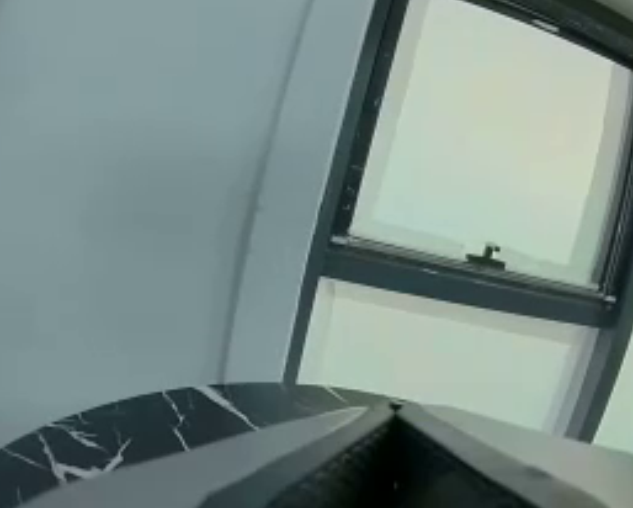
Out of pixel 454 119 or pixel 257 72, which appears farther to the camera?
pixel 454 119

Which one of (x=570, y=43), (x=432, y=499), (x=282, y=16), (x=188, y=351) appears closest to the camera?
(x=432, y=499)

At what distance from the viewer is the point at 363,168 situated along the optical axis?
84.7cm

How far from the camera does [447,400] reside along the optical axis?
1.004 metres

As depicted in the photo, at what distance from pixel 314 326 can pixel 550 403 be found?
2.631 ft

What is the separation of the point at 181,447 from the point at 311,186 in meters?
0.394

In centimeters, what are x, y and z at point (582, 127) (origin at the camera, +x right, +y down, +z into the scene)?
(77.3, -37.4, 87.4)

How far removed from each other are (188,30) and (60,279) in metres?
0.473

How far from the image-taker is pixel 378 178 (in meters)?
0.927

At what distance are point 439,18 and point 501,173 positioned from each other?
0.463m

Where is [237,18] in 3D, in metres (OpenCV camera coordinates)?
(-0.141, -0.377, 0.543)

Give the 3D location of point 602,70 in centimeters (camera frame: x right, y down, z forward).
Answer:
(85.3, -56.4, 83.7)

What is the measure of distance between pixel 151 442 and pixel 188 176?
38.1 centimetres

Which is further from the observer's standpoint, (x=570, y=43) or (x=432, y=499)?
(x=570, y=43)

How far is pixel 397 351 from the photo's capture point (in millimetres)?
981

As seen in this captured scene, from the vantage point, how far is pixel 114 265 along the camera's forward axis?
608 mm

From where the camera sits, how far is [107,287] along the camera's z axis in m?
0.614

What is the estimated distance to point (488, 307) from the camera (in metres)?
0.890

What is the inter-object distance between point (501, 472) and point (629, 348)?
1328 millimetres

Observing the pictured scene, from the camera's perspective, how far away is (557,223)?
36.43 inches

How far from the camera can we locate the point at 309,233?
0.576 metres

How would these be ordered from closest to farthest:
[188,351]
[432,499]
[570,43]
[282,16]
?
[432,499], [282,16], [188,351], [570,43]

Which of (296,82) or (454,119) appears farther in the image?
(454,119)
